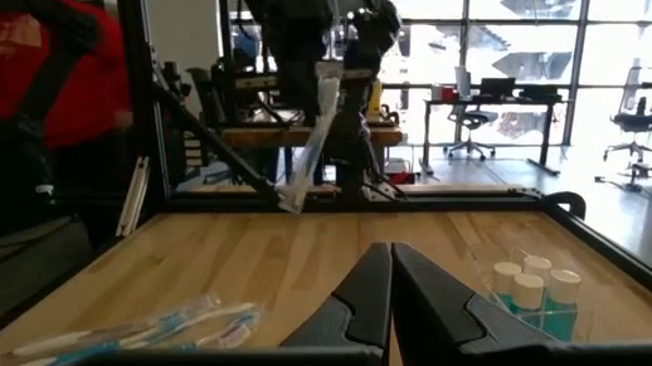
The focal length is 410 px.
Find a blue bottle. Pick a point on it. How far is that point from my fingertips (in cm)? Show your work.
Where the fingertips would meet: pixel (397, 262), depth ~ 10.9 cm
Blue bottle: pixel (565, 281), depth ~ 32.7 cm
Ahead = object depth - fingertip depth = 32.7 - 10.9 = 21.8 cm
Right of the fingertips ~ 15.7 cm
Down from the fingertips ~ 5.2 cm
Straight-line distance = sqrt(ahead**2 + right**2 + down**2) = sqrt(21.8**2 + 15.7**2 + 5.2**2) = 27.4 cm
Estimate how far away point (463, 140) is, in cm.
439.4
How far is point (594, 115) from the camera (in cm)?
421.2
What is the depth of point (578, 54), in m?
4.173
